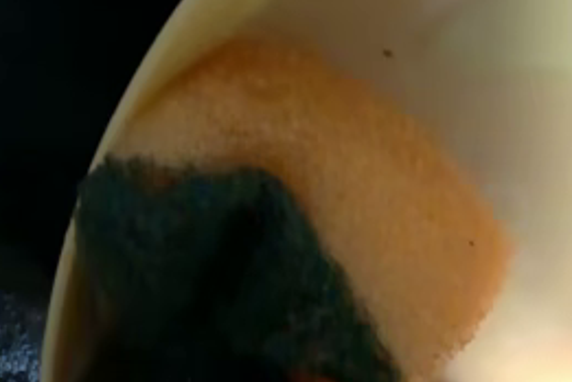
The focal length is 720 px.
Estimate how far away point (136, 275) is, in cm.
8.6
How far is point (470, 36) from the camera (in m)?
0.10
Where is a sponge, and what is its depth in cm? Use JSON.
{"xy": [257, 113], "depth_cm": 8.9}
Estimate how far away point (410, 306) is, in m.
0.09
